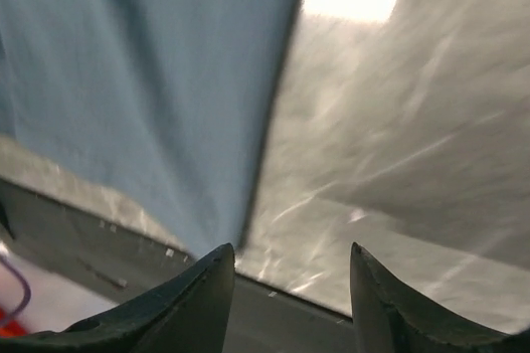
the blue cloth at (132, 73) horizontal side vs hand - Left.
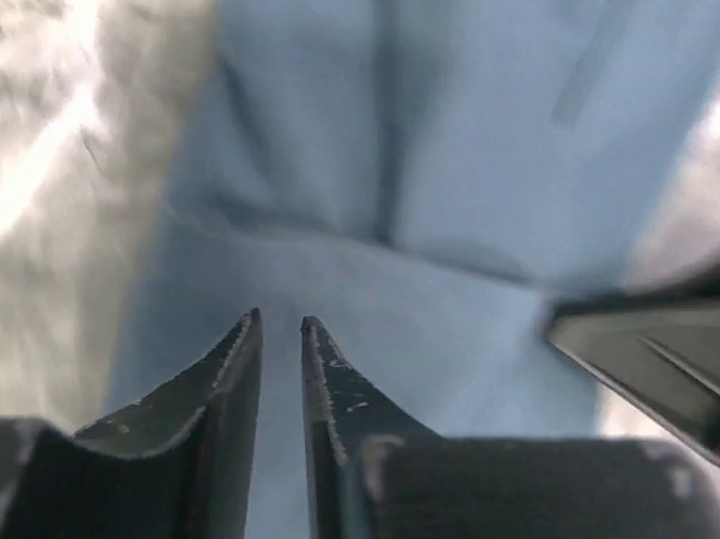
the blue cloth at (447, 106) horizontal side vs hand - Right.
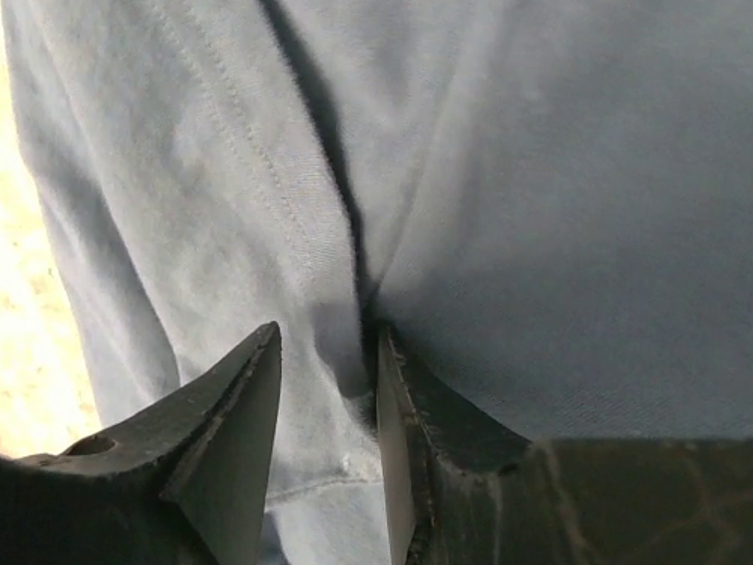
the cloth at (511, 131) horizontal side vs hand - Right.
